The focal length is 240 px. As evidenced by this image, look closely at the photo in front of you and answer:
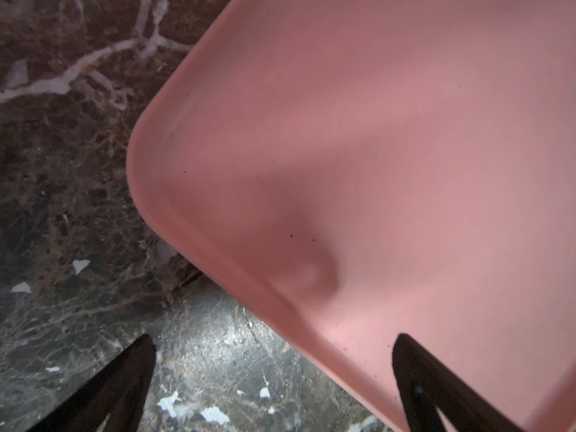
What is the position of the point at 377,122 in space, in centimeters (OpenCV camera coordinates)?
(4.4, -4.4, 12.5)

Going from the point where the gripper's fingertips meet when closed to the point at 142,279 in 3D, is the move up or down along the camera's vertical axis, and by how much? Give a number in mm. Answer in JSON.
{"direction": "up", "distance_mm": 19}

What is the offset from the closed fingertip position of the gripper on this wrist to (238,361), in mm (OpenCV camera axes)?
(-18, 22, 30)

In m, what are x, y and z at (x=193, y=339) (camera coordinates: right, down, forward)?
(-0.048, 0.058, 0.120)

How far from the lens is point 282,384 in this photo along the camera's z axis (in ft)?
0.43

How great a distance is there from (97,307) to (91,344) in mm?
18

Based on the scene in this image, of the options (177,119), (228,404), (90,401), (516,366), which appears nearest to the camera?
(90,401)

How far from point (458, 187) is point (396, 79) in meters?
0.06

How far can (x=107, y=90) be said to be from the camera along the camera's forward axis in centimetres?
10.3

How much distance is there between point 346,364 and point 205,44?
165 millimetres

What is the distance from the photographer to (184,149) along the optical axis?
0.356 feet

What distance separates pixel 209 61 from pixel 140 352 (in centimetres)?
11.7

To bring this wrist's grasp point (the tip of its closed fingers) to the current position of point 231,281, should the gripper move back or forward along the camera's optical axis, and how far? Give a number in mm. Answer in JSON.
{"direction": "forward", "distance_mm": 23}

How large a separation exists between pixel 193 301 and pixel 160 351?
29 mm

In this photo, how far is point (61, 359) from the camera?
111mm

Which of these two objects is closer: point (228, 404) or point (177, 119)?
point (177, 119)

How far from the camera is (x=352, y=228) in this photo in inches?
5.04

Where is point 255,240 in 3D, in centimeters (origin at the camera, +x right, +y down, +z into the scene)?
(-1.7, 1.1, 11.8)

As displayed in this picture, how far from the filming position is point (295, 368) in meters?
0.13

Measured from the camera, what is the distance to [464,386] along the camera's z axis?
71mm

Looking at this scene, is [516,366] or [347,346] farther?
[516,366]

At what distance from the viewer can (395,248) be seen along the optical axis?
13.4 cm

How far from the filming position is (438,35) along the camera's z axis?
0.409ft

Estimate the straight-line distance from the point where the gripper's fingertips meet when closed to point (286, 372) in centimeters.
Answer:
4.5

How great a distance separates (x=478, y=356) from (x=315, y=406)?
0.319 feet

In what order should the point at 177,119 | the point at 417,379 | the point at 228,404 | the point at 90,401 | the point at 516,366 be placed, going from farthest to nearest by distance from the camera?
the point at 516,366 → the point at 228,404 → the point at 177,119 → the point at 417,379 → the point at 90,401

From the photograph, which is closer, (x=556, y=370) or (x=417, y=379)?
(x=417, y=379)
